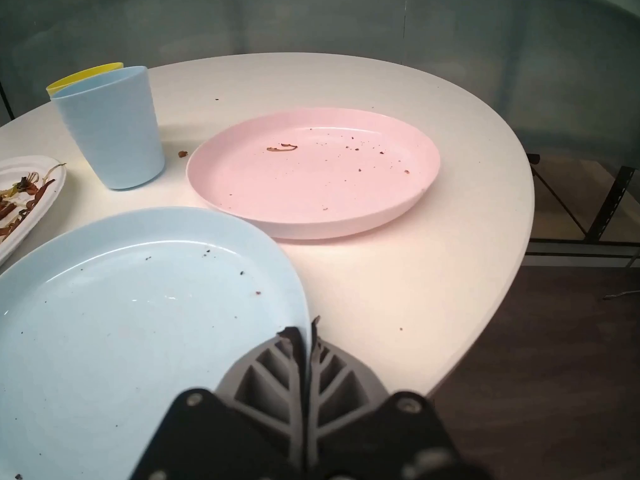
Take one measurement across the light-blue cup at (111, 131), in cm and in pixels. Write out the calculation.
True size ~ 6.3 cm
Endpoints: (75, 141), (156, 119)
Size in pixels = sqrt((156 - 75)**2 + (141 - 119)**2) = 84 px
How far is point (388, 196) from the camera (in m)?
0.214
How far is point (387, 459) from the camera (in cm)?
5.6
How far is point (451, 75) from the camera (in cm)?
74.4
